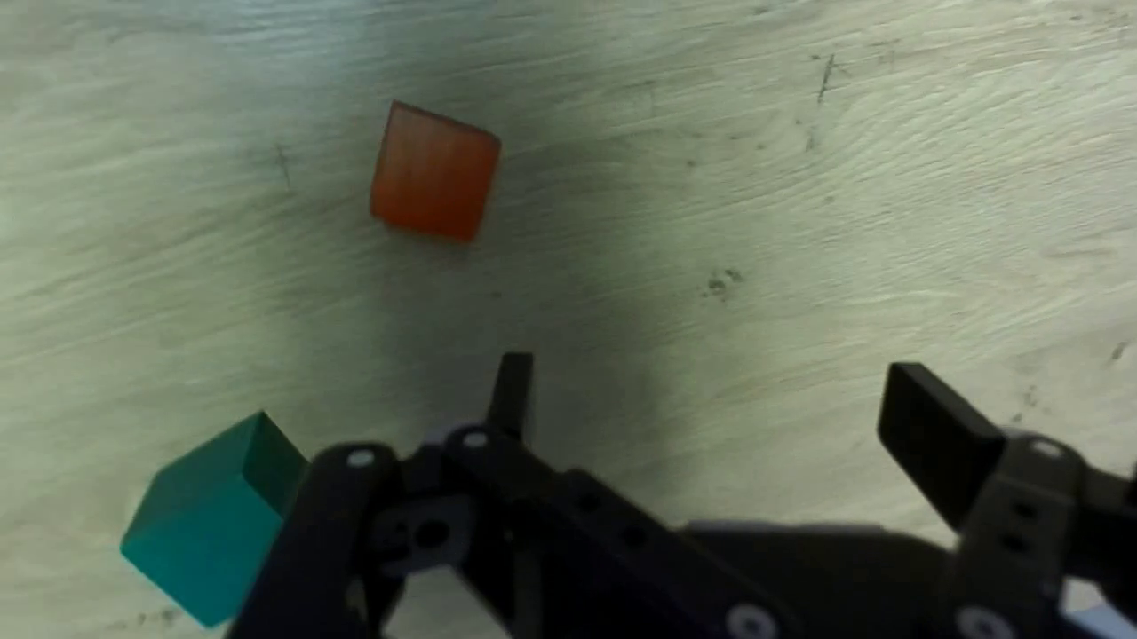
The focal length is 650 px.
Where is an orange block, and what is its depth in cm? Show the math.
Location: (436, 165)
Endpoints: (378, 158), (489, 189)
Apparent span = √((489 - 378)² + (189 - 158)²) = 115 px
Real span ≈ 3.8 cm
Depth = focal length × real span / apparent span = 650 × 3.8 / 115 = 21.5 cm
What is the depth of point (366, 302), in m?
0.279
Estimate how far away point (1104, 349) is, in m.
0.401
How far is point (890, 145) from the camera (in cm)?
31.7
